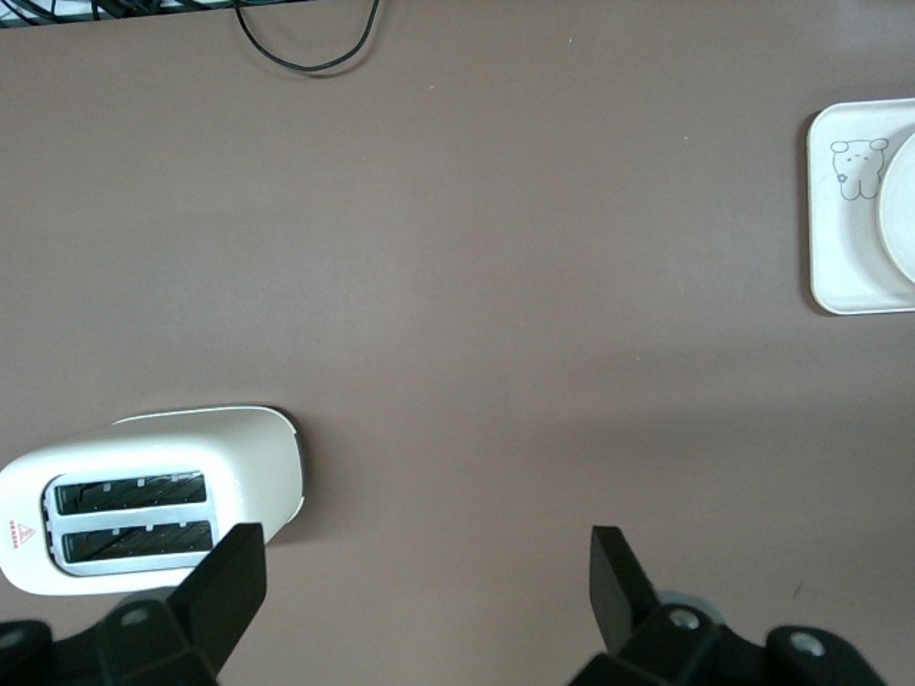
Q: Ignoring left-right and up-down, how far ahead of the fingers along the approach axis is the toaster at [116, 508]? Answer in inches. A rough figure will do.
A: 12 in.
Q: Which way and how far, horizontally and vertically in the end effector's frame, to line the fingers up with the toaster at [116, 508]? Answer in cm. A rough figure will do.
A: Left: 30 cm; down: 11 cm.
